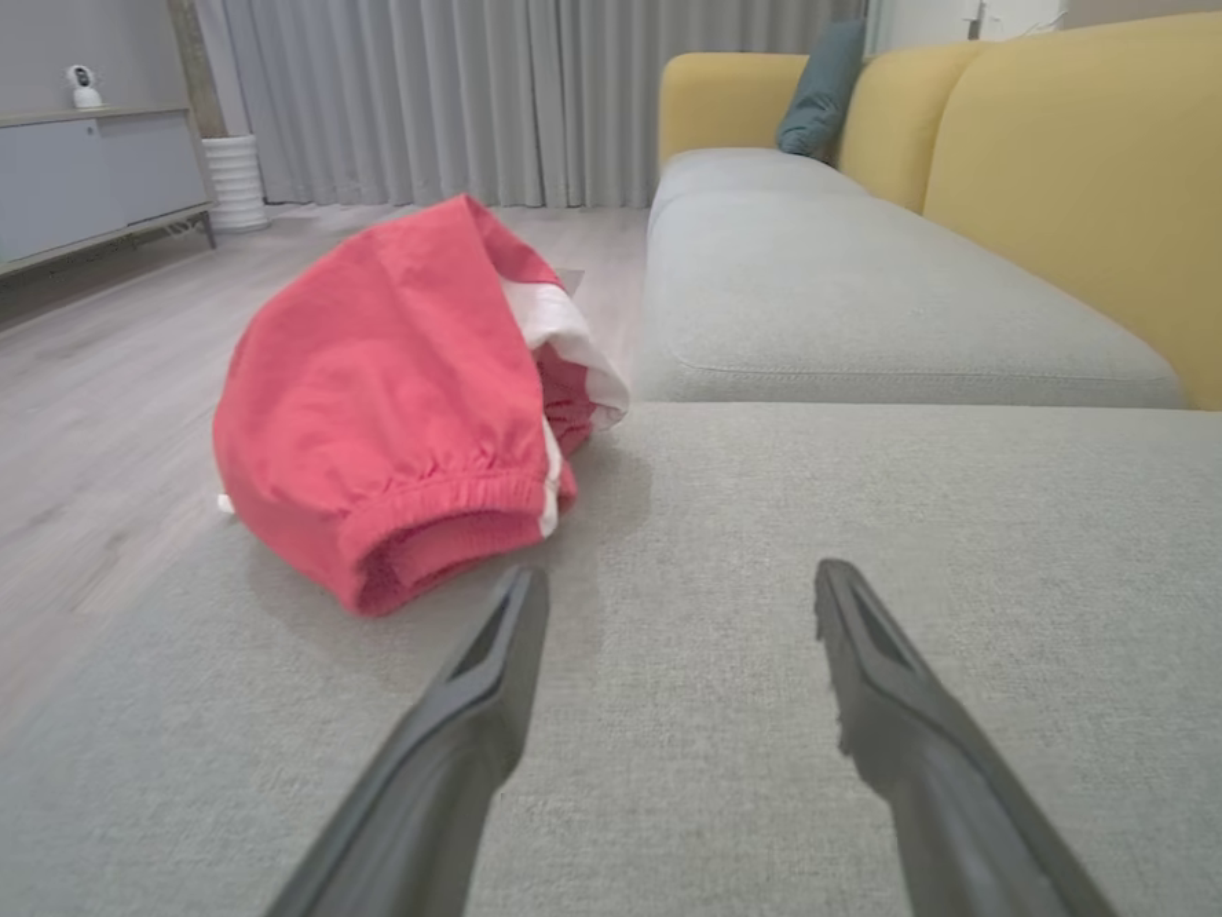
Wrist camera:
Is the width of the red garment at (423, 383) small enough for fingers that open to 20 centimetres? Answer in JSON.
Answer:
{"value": true}
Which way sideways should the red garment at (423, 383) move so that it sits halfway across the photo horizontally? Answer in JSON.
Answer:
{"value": "right"}
